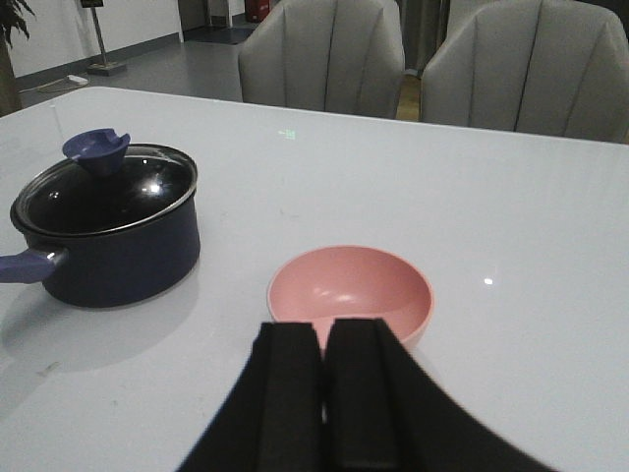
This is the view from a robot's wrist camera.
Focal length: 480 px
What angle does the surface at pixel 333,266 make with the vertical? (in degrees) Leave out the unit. 23
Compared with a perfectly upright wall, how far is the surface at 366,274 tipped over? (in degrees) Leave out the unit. 27
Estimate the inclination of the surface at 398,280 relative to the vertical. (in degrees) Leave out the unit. 17
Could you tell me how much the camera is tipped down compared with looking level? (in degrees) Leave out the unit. 33
